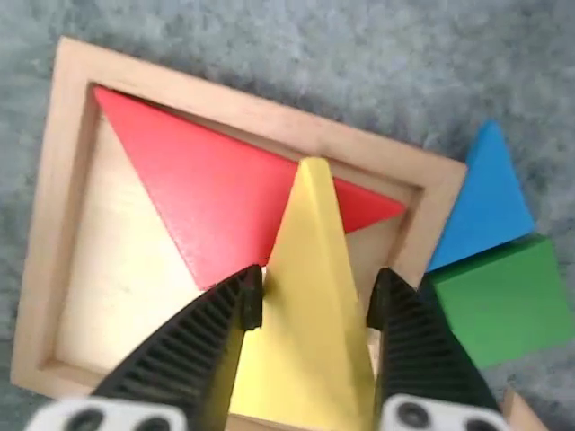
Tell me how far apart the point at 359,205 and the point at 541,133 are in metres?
0.058

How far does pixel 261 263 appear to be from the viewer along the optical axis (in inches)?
5.18

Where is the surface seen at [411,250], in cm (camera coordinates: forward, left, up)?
(12.5, -3.9, -1.2)

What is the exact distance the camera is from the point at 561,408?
0.144m

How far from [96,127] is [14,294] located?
72 millimetres

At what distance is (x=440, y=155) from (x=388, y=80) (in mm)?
28

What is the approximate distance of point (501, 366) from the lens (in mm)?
143

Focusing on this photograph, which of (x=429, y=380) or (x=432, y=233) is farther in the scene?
(x=432, y=233)

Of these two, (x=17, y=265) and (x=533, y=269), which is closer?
(x=533, y=269)

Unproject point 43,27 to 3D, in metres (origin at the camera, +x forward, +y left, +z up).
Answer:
(0.127, 0.074, 0.057)

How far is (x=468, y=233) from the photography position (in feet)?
0.400

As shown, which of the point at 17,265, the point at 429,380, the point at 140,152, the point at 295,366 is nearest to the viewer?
the point at 429,380

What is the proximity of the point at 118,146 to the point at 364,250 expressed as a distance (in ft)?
0.281

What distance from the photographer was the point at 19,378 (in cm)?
14.9

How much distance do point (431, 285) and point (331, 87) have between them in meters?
0.070

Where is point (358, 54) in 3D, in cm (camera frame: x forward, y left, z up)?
(12.1, -2.2, 4.6)

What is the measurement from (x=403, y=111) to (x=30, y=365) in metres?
0.156

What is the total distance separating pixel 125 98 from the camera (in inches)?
4.84

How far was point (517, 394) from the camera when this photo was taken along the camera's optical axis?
0.470ft

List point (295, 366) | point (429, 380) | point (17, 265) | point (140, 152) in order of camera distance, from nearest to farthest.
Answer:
point (429, 380), point (295, 366), point (140, 152), point (17, 265)

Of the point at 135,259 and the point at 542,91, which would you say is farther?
the point at 135,259

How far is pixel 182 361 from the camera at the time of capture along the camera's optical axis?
8.6 centimetres

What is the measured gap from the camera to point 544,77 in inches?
4.67
